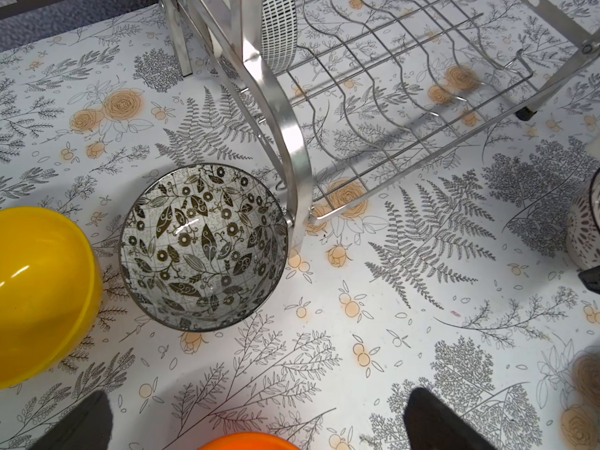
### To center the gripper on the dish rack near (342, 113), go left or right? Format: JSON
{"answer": "right"}

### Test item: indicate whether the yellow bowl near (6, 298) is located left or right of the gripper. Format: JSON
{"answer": "left"}

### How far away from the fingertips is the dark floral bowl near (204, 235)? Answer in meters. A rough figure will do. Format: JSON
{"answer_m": 0.18}

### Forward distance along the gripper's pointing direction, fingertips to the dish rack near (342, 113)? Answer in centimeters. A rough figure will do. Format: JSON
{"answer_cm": 29}

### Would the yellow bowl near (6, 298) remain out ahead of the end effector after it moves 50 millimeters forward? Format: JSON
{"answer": true}

